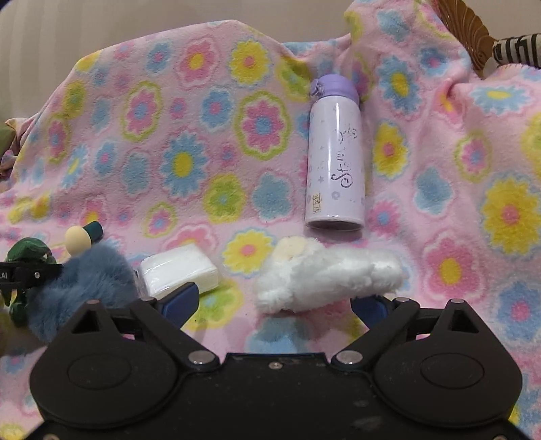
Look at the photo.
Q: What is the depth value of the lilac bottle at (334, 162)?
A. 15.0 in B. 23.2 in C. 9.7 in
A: C
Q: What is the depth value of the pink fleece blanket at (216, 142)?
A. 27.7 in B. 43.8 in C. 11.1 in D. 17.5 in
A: C
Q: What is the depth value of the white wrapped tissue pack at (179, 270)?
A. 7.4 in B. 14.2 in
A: A
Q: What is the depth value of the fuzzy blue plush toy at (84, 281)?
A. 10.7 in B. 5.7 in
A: B
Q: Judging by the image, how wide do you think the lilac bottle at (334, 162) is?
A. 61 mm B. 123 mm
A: A
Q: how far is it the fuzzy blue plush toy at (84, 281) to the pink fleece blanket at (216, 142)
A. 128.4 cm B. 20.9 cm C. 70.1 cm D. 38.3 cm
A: B
